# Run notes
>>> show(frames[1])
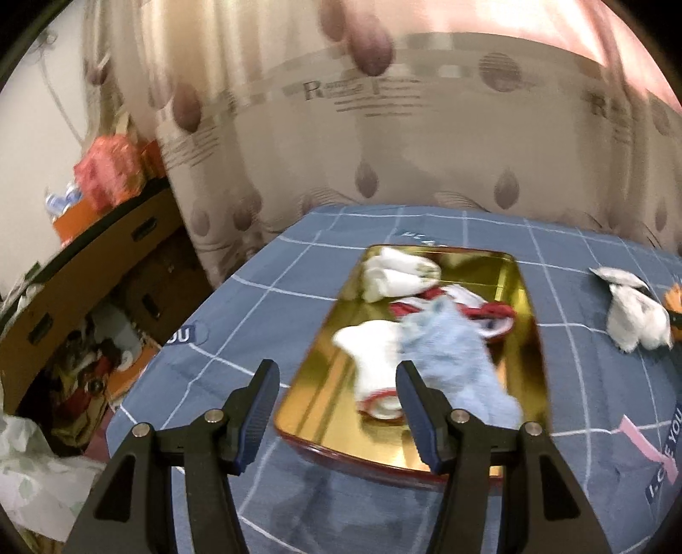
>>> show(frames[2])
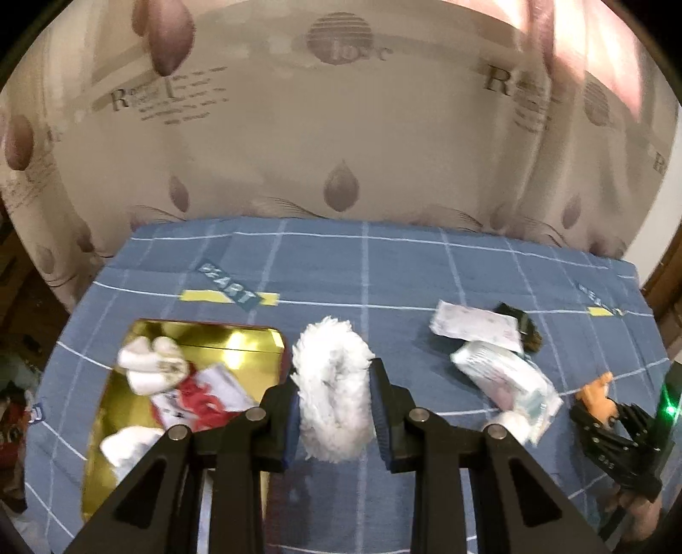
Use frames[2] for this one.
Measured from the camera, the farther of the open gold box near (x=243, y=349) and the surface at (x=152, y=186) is the surface at (x=152, y=186).
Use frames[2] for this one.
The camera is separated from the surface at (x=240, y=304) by 0.29 metres.
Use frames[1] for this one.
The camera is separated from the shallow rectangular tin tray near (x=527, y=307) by 0.18 metres.
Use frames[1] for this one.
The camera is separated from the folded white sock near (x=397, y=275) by 0.24 metres.
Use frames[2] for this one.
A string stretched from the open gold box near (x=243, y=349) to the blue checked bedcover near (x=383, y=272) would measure 0.19 metres.
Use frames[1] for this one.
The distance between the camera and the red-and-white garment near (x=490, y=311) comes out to 0.19 metres.
